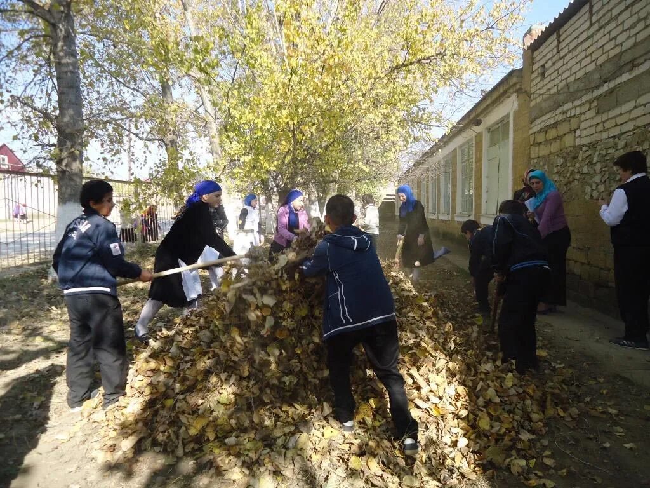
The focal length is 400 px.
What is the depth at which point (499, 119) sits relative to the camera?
912 cm

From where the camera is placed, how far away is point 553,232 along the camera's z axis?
4848mm

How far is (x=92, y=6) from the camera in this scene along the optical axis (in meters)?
8.18

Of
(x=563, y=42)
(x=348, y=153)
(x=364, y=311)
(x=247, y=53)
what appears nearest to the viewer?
(x=364, y=311)

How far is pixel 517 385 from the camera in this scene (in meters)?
3.25

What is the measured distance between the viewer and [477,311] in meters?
5.23

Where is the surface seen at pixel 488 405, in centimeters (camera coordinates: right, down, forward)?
(121, 119, 300)

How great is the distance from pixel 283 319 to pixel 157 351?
3.68 ft

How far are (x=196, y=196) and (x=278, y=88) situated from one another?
3.77m

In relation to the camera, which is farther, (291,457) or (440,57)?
(440,57)

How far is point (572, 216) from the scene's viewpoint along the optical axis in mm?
5961

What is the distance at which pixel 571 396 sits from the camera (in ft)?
10.6

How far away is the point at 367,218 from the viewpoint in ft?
30.0

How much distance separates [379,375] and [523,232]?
1854mm

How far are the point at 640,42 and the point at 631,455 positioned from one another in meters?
4.45

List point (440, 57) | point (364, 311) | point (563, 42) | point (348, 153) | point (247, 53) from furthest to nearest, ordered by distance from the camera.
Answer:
1. point (348, 153)
2. point (440, 57)
3. point (247, 53)
4. point (563, 42)
5. point (364, 311)

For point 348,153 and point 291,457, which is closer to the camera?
point 291,457

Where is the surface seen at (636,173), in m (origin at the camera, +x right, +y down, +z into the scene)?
(3.00, -0.68, 3.90)

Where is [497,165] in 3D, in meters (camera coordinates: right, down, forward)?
(4.15, -1.88, 9.71)

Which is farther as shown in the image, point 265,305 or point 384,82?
point 384,82

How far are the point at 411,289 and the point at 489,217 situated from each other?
6.96 meters

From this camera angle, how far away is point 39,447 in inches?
109

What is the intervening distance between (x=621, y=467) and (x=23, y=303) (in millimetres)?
7423
